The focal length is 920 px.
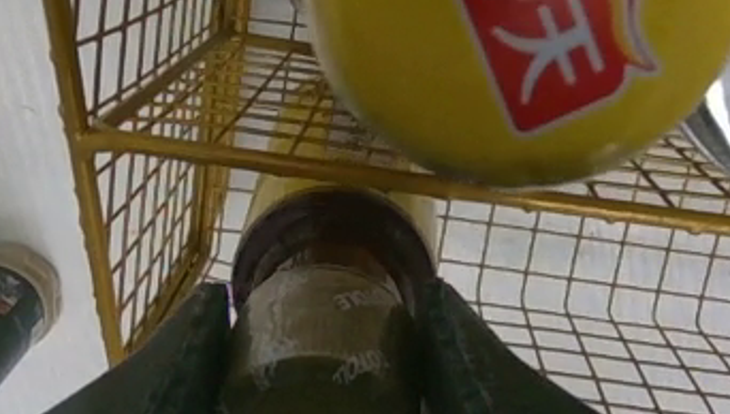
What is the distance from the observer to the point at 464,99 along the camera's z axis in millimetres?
64

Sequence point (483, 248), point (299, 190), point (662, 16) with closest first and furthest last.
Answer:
point (662, 16) → point (299, 190) → point (483, 248)

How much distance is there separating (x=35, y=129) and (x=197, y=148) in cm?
18.9

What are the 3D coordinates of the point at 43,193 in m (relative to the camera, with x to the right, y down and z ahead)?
(-0.113, -0.005, 0.320)

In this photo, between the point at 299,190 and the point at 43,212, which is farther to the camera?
the point at 43,212

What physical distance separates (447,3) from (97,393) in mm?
59

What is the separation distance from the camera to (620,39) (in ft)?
0.204

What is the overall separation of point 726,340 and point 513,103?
29.3 centimetres

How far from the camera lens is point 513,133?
0.065 meters

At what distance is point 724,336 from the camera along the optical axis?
1.070 feet

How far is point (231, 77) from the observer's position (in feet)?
0.890

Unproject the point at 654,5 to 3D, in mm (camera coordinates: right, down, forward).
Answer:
(19, -13, 62)

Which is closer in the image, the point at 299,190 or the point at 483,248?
the point at 299,190

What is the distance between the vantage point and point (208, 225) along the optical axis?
0.276 m

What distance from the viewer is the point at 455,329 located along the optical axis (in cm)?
11.9

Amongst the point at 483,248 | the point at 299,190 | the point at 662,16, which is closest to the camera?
the point at 662,16

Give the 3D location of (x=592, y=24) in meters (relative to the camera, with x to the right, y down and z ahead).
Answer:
(0.015, -0.012, 0.061)

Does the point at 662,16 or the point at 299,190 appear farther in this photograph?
the point at 299,190

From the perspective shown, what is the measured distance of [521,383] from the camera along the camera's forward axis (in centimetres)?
10.1

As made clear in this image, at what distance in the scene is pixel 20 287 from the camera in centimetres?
30.9

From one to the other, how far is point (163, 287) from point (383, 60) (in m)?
0.191

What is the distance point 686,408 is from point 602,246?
72mm

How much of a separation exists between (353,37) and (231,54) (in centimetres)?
21.2
